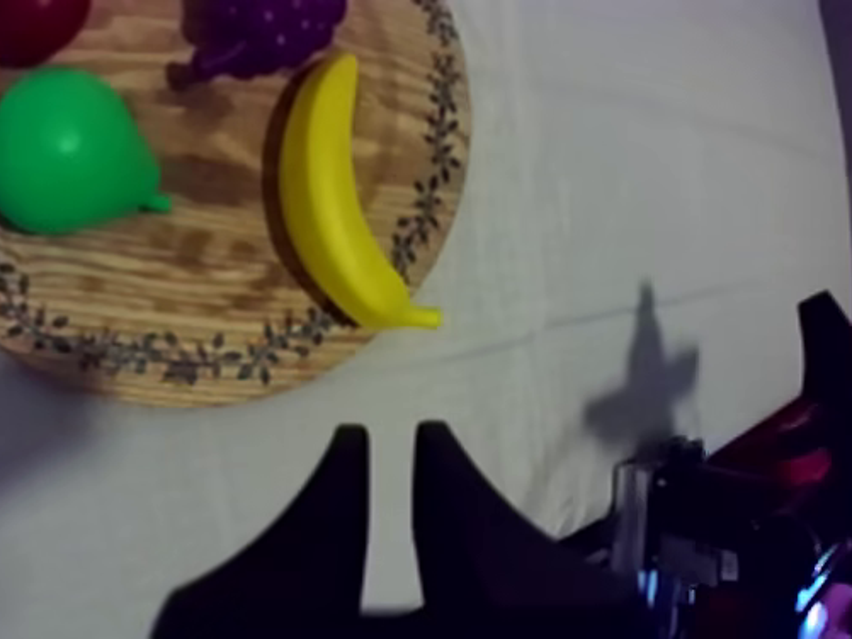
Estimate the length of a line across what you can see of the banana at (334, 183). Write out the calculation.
Real span ≈ 13.5 cm
Edges: (302, 87), (383, 329)
Span in the image = √((383 − 302)² + (329 − 87)²) = 255 px
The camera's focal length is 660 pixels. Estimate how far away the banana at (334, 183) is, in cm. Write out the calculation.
Distance from the camera = focal length × real span / span in the image = 660 × 13.5 / 255 = 34.9 cm
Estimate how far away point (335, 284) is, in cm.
32.9
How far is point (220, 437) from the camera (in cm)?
32.7
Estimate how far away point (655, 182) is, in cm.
53.3
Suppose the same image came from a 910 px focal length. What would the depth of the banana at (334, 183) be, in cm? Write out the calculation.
Distance from the camera = focal length × real span / span in the image = 910 × 13.5 / 255 = 48.2 cm
